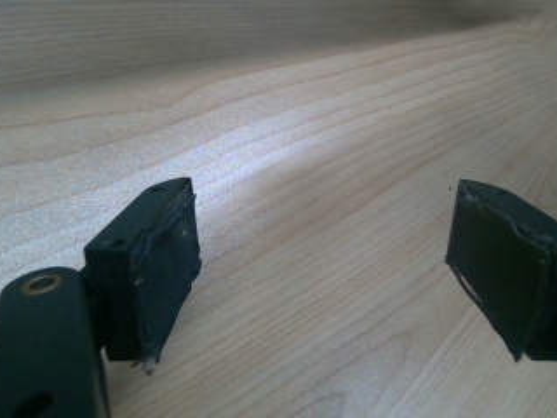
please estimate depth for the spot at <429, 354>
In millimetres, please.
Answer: 148 millimetres
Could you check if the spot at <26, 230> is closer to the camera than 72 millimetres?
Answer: Nope
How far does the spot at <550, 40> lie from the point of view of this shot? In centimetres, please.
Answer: 34.9 centimetres
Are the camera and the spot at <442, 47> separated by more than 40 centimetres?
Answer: Nope
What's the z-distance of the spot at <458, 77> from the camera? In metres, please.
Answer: 0.245 metres
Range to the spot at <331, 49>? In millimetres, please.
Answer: 199 millimetres
